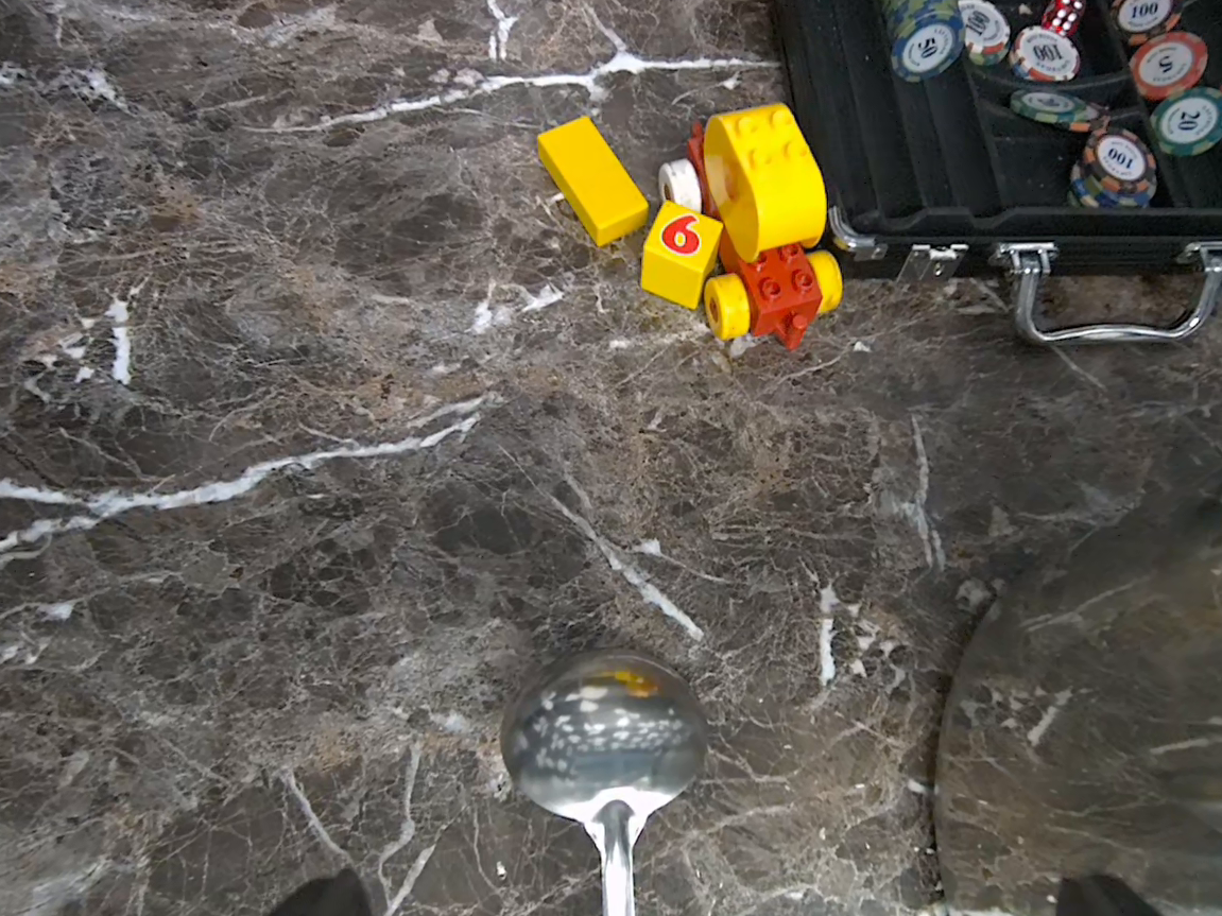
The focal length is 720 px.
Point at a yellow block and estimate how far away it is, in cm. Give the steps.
Position in the image: (582, 165)
Opposite edges: (559, 126), (627, 233)
Span in pixels = sqrt((627 - 559)^2 + (233 - 126)^2) = 127 px
Actual span ≈ 6.3 cm
Depth = focal length * actual span / span in pixels = 720 * 6.3 / 127 = 35.7 cm
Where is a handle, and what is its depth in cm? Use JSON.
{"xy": [617, 819], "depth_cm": 22.8}
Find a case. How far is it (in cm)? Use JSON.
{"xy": [985, 205], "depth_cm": 36.8}
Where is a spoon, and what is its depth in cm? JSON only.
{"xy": [603, 736], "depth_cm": 23.9}
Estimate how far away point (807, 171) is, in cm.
29.7
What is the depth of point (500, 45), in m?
0.39
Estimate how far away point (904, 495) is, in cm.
32.9
